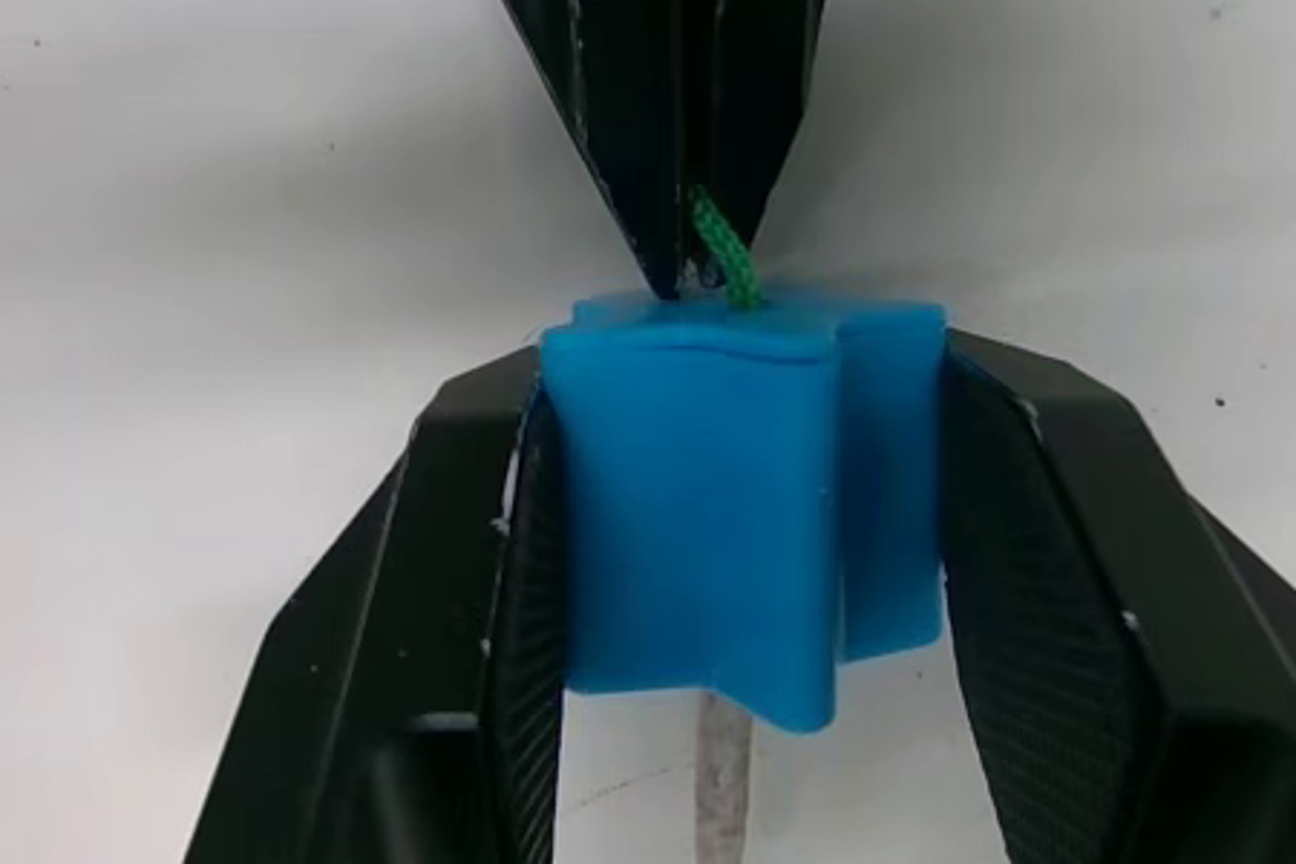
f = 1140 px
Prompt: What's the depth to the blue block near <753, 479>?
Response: 0.079 metres

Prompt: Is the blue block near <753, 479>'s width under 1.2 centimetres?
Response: nope

